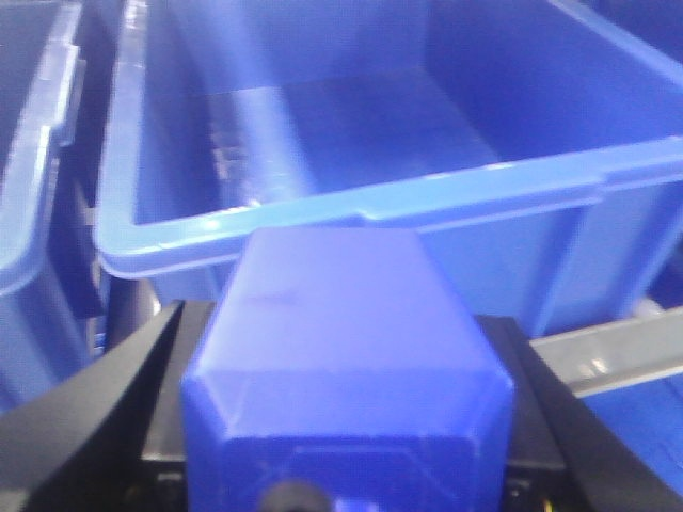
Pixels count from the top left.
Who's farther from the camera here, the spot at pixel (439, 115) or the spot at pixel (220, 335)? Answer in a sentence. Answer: Between the spot at pixel (439, 115) and the spot at pixel (220, 335), the greater distance from the camera belongs to the spot at pixel (439, 115).
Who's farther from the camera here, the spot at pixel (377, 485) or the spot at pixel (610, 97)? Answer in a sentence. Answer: Between the spot at pixel (377, 485) and the spot at pixel (610, 97), the greater distance from the camera belongs to the spot at pixel (610, 97).
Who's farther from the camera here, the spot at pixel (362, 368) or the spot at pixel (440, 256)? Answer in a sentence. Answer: Between the spot at pixel (362, 368) and the spot at pixel (440, 256), the greater distance from the camera belongs to the spot at pixel (440, 256).
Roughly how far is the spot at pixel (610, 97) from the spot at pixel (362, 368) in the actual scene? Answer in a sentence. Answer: The 3D distance between the spot at pixel (610, 97) and the spot at pixel (362, 368) comes to 0.383 meters.
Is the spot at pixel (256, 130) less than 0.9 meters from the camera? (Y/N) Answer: Y
